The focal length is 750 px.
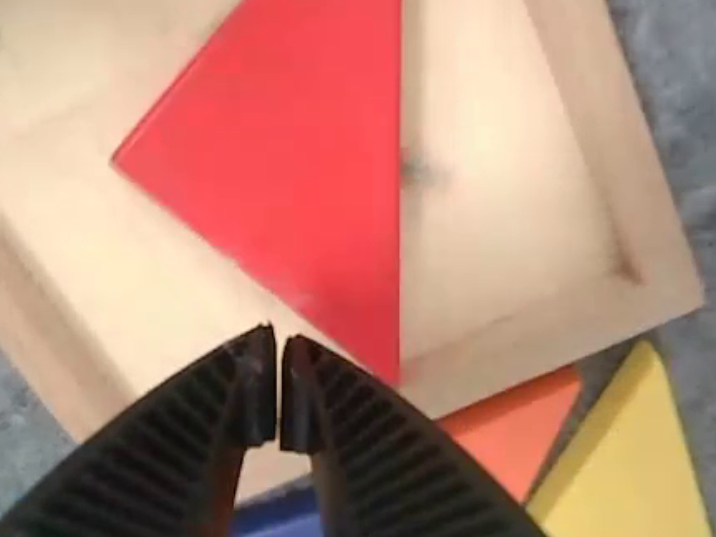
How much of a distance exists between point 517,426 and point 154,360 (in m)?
0.07

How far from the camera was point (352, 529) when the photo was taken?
0.286 ft

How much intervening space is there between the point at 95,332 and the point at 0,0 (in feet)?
0.20

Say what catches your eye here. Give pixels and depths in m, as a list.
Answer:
- yellow triangle (637,498): 0.164 m
- square wooden tray (582,85): 0.124 m
- red triangle (302,166): 0.128 m

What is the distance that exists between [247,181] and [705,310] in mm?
93

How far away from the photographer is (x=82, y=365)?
140 millimetres

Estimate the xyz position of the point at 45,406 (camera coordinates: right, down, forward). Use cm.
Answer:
(-6.5, 2.9, 15.5)

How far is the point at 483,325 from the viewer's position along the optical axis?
0.15 m

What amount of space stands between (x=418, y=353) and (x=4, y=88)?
9.1 cm

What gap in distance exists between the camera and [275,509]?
0.16 meters

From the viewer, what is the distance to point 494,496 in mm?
91

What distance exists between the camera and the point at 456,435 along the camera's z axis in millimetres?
155

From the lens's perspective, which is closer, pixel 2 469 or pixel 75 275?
pixel 75 275

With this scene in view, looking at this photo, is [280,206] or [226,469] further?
[280,206]

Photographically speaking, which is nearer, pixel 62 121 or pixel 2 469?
pixel 62 121

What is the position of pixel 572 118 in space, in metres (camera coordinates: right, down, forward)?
(0.037, -0.026, 0.131)

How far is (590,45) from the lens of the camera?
0.394 ft

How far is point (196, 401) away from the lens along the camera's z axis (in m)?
0.10
